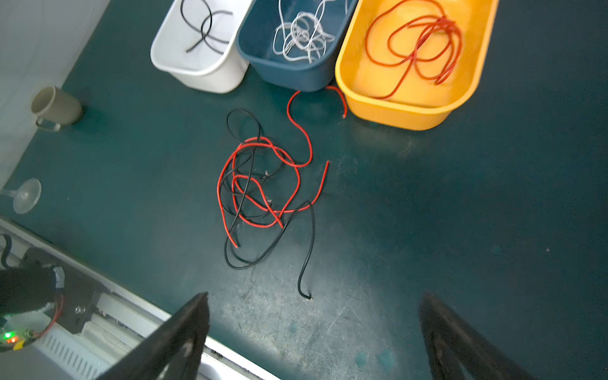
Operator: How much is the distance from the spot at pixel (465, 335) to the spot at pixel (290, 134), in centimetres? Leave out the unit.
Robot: 31.1
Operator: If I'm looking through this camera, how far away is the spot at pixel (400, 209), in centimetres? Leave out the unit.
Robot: 27.9
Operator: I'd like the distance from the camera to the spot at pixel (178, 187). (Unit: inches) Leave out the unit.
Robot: 14.4
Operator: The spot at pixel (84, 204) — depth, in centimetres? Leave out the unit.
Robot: 40.4
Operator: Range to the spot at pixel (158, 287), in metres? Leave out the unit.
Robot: 0.328
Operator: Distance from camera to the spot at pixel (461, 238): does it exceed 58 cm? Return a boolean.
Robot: false
